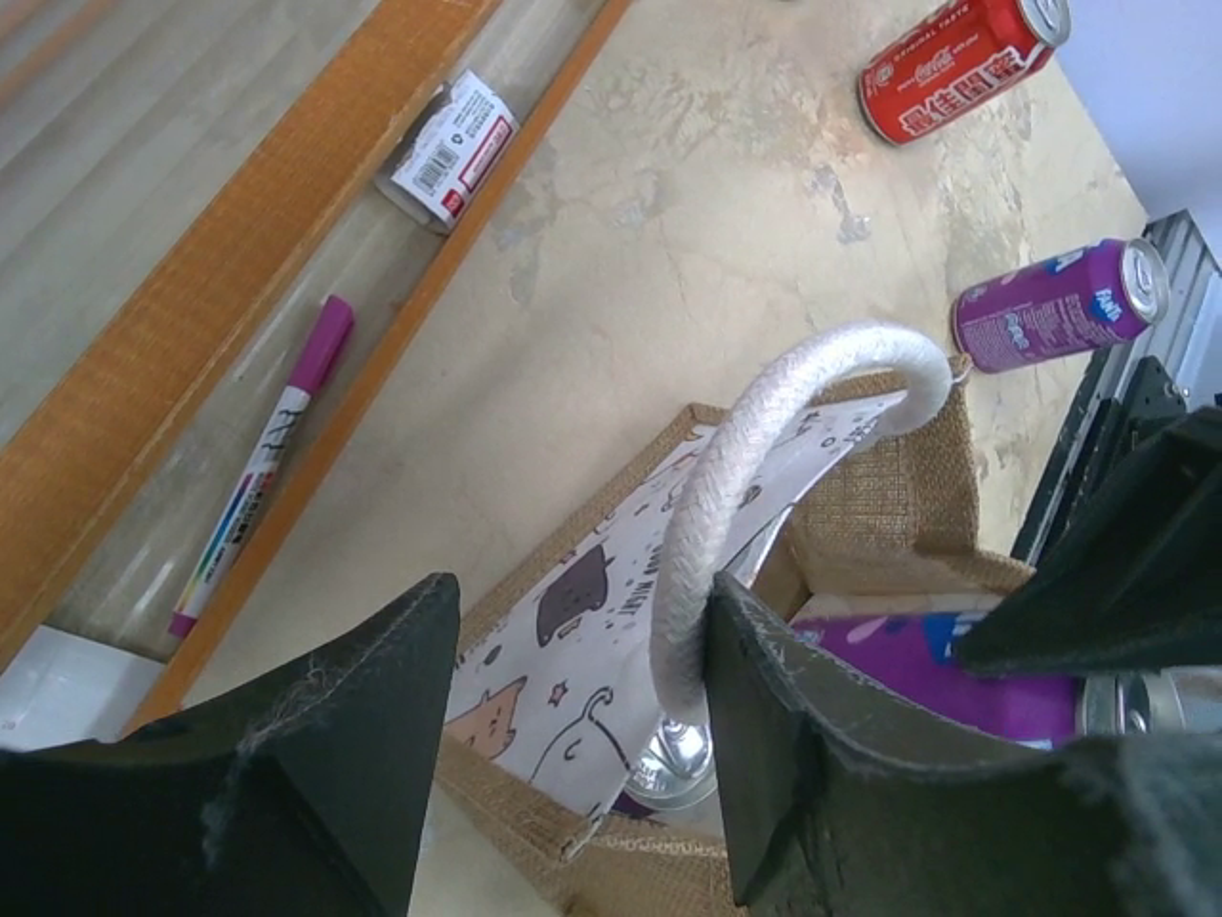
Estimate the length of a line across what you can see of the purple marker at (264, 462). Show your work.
Actual size: about 14.1 cm
Opposite edges: (177, 638), (344, 303)
Size in the image = sqrt((344 - 177)^2 + (638 - 303)^2) = 374 px
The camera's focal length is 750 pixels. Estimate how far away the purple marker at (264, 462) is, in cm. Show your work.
Depth = focal length * actual size / size in the image = 750 * 14.1 / 374 = 28.3 cm
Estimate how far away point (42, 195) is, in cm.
26.6
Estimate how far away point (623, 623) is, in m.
0.234
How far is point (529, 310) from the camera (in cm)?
36.1
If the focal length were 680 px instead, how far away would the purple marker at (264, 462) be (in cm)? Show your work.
Depth = focal length * actual size / size in the image = 680 * 14.1 / 374 = 25.6 cm
